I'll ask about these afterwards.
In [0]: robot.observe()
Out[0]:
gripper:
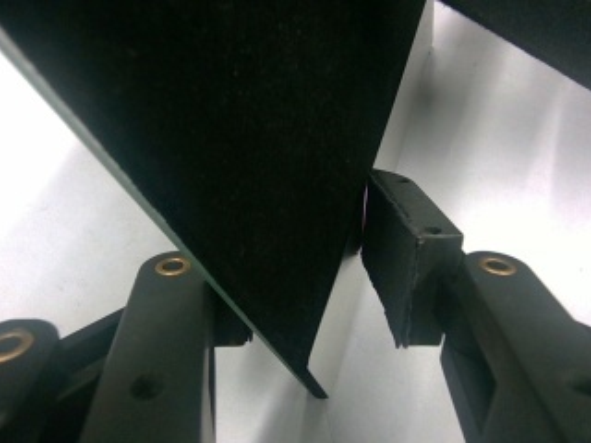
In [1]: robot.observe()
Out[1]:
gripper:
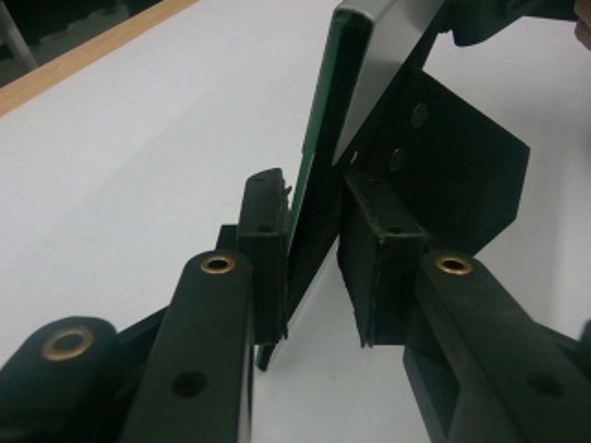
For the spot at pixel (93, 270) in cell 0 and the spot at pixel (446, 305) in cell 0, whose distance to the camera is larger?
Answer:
the spot at pixel (93, 270) in cell 0
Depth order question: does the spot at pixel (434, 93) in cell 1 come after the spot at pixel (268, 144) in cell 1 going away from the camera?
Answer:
no
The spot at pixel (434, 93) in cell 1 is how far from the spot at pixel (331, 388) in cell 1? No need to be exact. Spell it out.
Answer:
one hundred twenty-six millimetres
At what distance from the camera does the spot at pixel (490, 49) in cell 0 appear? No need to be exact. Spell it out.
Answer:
one hundred eighty-seven millimetres
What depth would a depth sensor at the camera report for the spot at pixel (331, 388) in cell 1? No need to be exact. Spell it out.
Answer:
one hundred seventy-three millimetres
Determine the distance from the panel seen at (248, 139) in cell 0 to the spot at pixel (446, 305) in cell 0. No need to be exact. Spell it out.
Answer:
forty-nine millimetres
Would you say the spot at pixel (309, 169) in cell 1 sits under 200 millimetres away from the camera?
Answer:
yes
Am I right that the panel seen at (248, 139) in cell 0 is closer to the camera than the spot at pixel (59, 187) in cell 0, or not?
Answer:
yes
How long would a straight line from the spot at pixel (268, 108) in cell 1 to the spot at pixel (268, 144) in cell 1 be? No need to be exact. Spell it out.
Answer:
fifty-one millimetres
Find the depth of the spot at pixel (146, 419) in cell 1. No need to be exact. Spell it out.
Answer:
forty-seven millimetres
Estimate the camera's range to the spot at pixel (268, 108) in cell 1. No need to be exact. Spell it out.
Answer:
three hundred twenty-seven millimetres
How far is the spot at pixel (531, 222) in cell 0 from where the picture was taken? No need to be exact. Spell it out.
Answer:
one hundred thirty-eight millimetres
